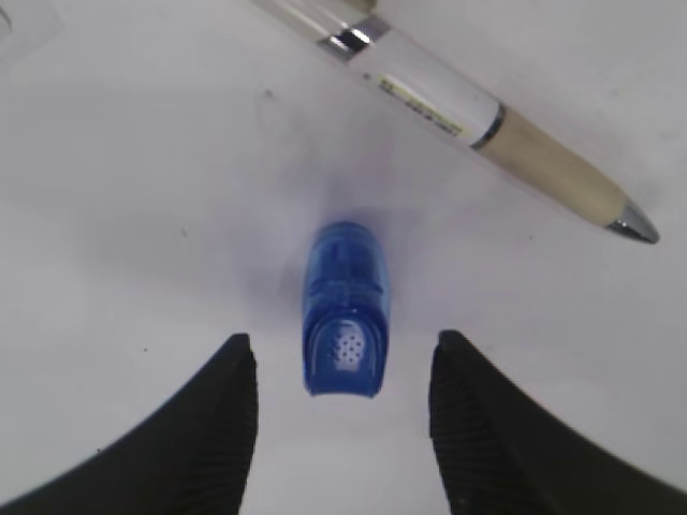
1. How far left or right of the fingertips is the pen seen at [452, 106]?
The side offset from the fingertips to the pen seen at [452, 106] works out to 25 mm right.
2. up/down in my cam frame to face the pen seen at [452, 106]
Aiming the end effector at the pen seen at [452, 106] requires, in the camera image, a move up.
